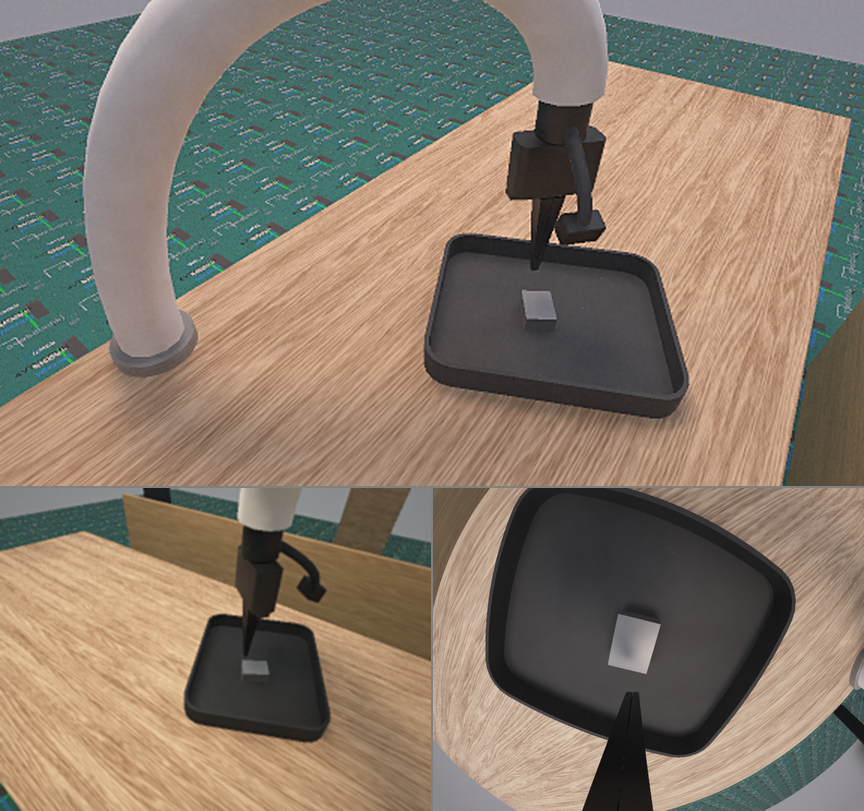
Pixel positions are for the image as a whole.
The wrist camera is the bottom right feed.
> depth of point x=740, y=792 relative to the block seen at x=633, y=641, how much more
about 60.1 in
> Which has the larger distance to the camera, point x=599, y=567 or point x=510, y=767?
point x=510, y=767
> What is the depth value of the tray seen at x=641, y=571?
about 6.3 in
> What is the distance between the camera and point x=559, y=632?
about 7.1 in
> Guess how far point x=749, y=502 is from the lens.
about 5.2 in
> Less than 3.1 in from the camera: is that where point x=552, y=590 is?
nope
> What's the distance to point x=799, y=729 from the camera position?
about 9.9 in
